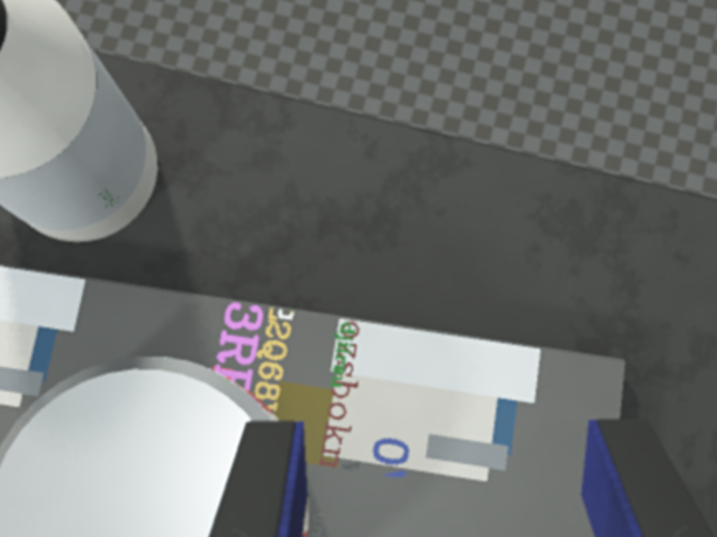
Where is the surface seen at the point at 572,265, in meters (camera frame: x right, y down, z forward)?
(0.070, -0.001, 0.287)

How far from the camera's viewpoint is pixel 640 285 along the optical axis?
285 millimetres

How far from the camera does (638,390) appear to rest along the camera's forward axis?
0.278 m

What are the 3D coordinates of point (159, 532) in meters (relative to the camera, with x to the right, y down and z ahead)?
(-0.051, 0.068, 0.227)

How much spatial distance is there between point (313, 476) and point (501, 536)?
0.191 feet

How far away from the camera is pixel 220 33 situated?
4.149 feet

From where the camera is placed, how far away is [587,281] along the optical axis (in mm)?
286

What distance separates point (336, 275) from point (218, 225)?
0.042 m

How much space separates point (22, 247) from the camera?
0.292m

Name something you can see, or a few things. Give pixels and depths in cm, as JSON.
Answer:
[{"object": "book", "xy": [392, 465], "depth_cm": 26.3}, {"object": "can", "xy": [109, 509], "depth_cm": 22.8}, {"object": "bottle", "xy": [0, 88], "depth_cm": 20.5}]

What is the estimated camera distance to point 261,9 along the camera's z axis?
1.272 m

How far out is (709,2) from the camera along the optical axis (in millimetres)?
1260

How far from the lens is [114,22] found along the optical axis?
1272mm
